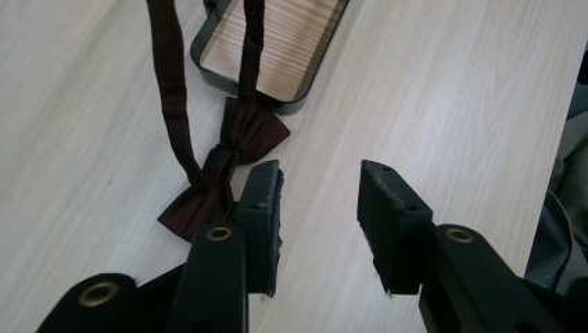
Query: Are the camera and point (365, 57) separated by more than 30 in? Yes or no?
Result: no
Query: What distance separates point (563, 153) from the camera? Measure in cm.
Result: 33.8 cm
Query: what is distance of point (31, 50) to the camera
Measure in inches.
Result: 10.0 in
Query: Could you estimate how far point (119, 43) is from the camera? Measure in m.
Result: 0.260 m
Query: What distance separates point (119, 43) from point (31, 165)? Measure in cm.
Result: 12.3 cm
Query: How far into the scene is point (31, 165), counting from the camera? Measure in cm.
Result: 23.7 cm
